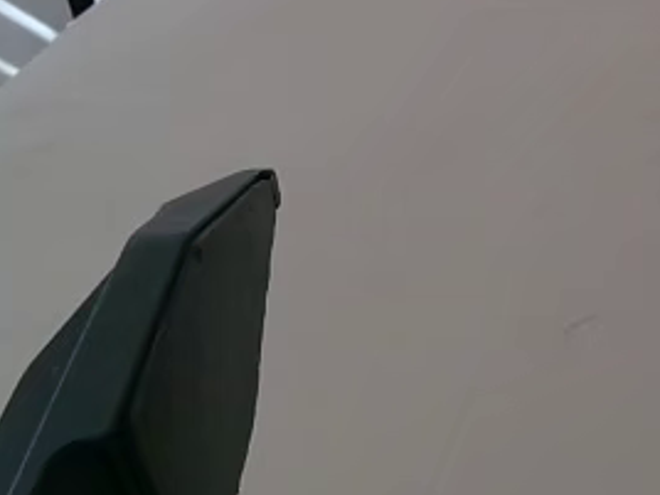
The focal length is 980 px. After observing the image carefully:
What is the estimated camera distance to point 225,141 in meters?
0.391

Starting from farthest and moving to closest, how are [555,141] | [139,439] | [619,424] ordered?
[555,141]
[619,424]
[139,439]

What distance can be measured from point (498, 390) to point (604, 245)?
0.233 feet

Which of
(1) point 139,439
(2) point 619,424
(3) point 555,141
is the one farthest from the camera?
(3) point 555,141

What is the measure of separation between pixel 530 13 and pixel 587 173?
0.146m

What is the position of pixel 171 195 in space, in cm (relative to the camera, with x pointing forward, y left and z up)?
(36.4, 5.6, 2.0)

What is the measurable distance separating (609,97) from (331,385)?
18.1 centimetres

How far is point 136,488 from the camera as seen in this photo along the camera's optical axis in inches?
3.47

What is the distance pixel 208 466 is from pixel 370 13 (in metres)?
0.400

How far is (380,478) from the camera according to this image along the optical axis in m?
0.244

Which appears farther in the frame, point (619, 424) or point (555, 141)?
point (555, 141)

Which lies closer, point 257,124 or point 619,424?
point 619,424

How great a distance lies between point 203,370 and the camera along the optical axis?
4.04 inches

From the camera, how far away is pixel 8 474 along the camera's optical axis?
0.271 feet

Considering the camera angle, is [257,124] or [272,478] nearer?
[272,478]

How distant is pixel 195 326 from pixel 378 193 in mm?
247

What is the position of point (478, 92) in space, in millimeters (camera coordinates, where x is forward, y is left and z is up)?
(396, -62, 65)

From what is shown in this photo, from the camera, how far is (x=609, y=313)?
10.85 inches

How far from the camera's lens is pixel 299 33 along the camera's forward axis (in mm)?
467

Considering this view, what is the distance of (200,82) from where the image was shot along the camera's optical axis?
0.436m

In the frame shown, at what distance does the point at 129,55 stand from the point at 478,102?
0.576ft

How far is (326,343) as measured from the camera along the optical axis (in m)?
0.287

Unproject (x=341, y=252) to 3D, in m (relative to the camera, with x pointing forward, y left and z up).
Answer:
(0.320, -0.004, -0.001)
